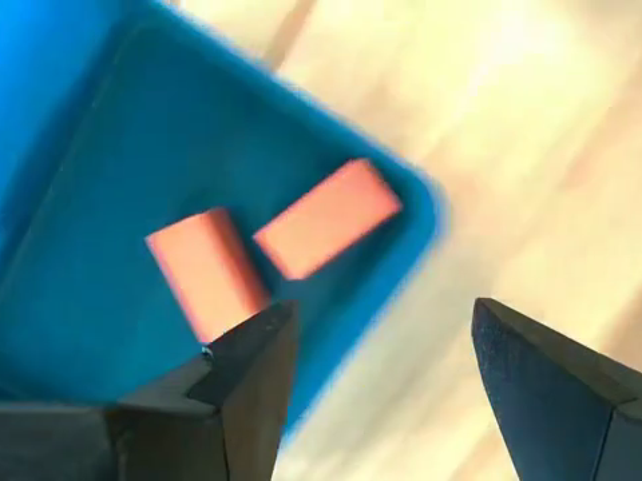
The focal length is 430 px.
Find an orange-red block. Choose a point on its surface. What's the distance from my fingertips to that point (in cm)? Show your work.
Where the fingertips would meet: pixel (394, 320), depth ≈ 11.0 cm
Orange-red block: pixel (198, 251), depth ≈ 20.7 cm
Ahead = object depth − fingertip depth = 20.7 − 11.0 = 9.7 cm
Right of the fingertips ≈ -8.5 cm
Down from the fingertips ≈ -1.6 cm
Straight-line distance = √(ahead² + right² + down²) = √(9.7² + (-8.5)² + (-1.6)²) = 13.0 cm
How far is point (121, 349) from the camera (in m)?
0.255
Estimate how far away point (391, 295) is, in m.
0.172
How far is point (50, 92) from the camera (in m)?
0.200
